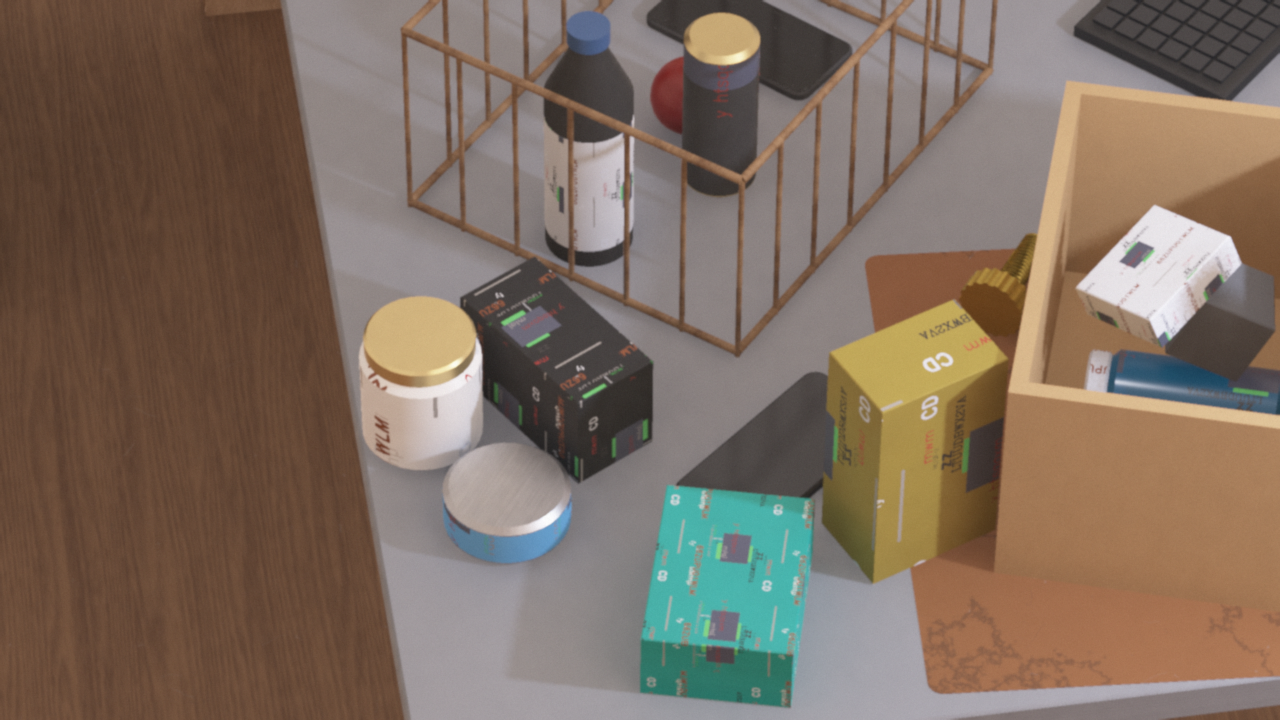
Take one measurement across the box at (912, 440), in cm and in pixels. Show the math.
Physical span ≈ 11.5 cm
Edges: (825, 437), (1001, 445)
Span in the image = √((1001 - 825)² + (445 - 437)²) = 176 px
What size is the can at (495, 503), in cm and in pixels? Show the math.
Physical span ≈ 8.4 cm
Edges: (443, 503), (570, 503)
Span in the image = 570 - 443 = 127 px
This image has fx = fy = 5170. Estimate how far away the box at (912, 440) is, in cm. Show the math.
Distance = focal length × physical span / span in the image = 5170 × 11.5 / 176 = 337.8 cm
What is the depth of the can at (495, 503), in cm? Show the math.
Distance = focal length × physical span / span in the image = 5170 × 8.4 / 127 = 342.0 cm
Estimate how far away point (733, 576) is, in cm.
333.5
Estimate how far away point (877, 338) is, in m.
3.333
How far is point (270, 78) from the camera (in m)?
4.912
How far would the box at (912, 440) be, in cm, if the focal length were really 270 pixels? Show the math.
Distance = focal length × physical span / span in the image = 270 × 11.5 / 176 = 17.6 cm
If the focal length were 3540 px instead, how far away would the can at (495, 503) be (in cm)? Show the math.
Distance = focal length × physical span / span in the image = 3540 × 8.4 / 127 = 234.1 cm
